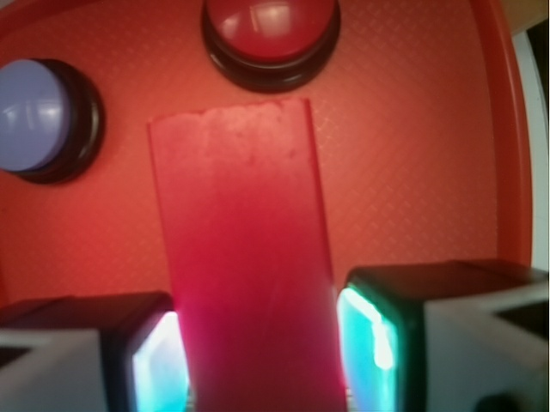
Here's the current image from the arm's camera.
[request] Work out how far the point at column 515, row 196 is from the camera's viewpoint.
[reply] Roughly 182 mm
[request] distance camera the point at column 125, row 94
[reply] Roughly 194 mm
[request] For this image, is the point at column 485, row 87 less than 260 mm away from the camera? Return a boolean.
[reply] True
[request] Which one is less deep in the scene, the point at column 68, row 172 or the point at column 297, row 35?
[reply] The point at column 297, row 35
